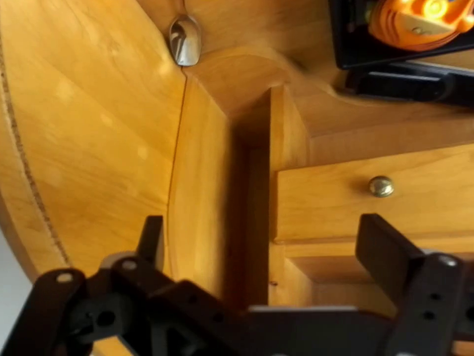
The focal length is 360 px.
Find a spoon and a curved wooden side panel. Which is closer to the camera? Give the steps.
Spoon: at (185, 42), depth ≈ 43.1 cm
Curved wooden side panel: at (90, 123), depth ≈ 32.1 cm
Comparison: 32.1 < 43.1
Closer to the camera: curved wooden side panel
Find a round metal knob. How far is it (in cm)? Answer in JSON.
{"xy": [381, 186], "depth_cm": 32.3}
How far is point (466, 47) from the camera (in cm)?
34.4
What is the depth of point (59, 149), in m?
0.291
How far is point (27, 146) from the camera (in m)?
0.270
